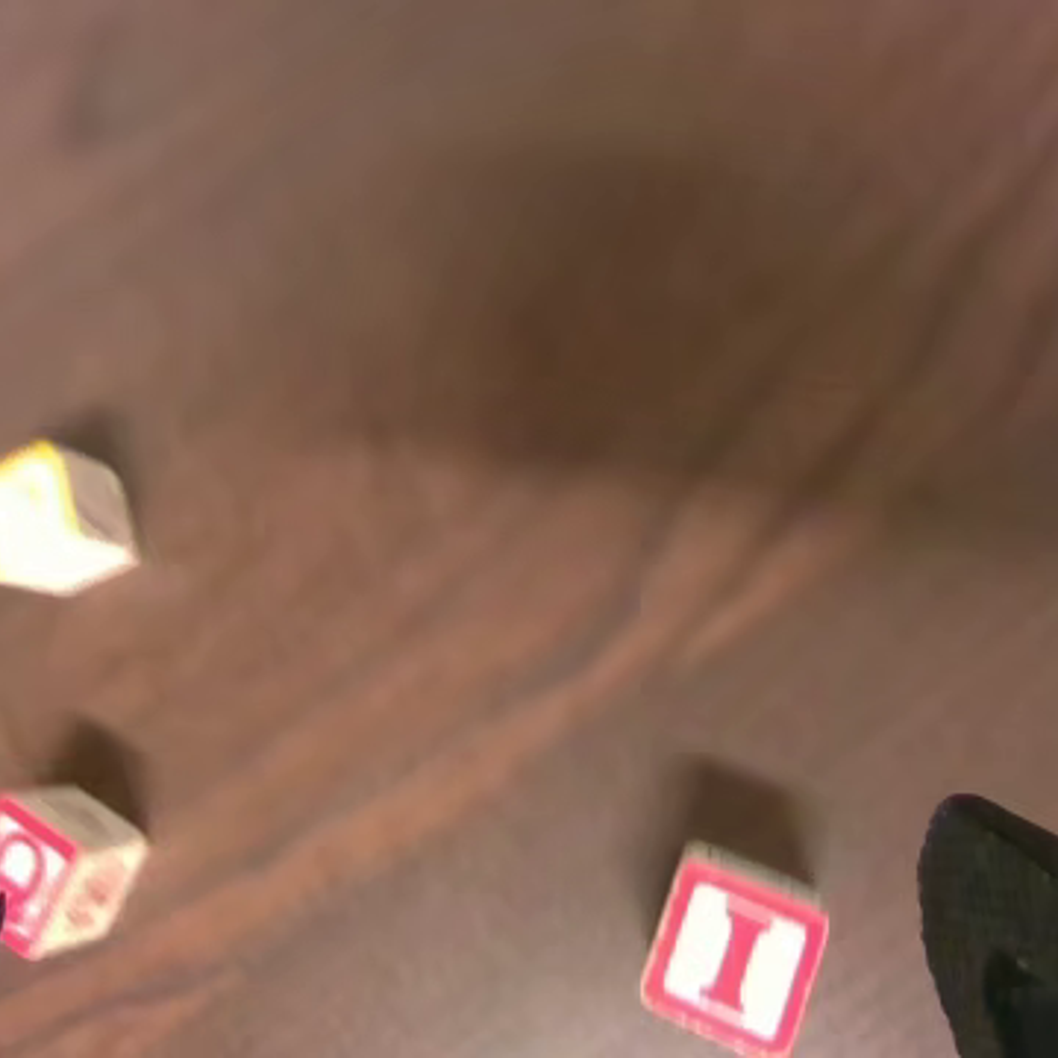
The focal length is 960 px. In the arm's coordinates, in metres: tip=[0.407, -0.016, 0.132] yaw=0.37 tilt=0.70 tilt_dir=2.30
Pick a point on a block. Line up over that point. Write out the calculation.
Block: pixel (730, 974)
Going straight down, the gripper lands at: (616, 797)
Error right in the picture: about 0.025 m
Error up in the picture: about -0.032 m
Picture right, in the arm's axes = (cos(yaw), sin(yaw)) = (cos(0.37), sin(0.37)) = (0.932, 0.362)
Picture up, in the arm's axes = (-sin(yaw), cos(yaw)) = (-0.362, 0.932)
Move = error right * picture right + error up * picture up = 0.025 * (0.932, 0.362) + (-0.032) * (-0.362, 0.932) = (0.035, -0.021) m
Goal = tip + move = (0.407, -0.016) + (0.035, -0.021) = (0.442, -0.037) m
Distance to move = sqrt(0.035^2 + (-0.021)^2) = 0.041 m
Already lined up (within 0.02 m)? 0.041 >= 0.02, so no
